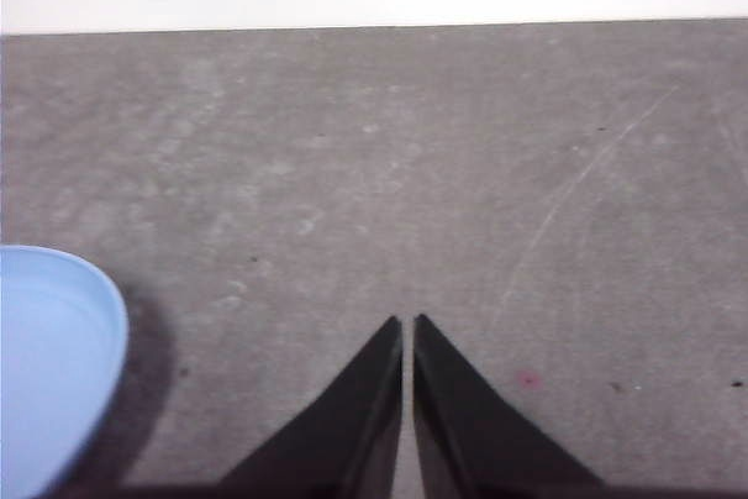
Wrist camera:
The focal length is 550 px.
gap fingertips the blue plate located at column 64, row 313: 0.236 m.
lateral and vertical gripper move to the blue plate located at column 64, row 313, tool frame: Left 0.172 m, down 0.083 m.
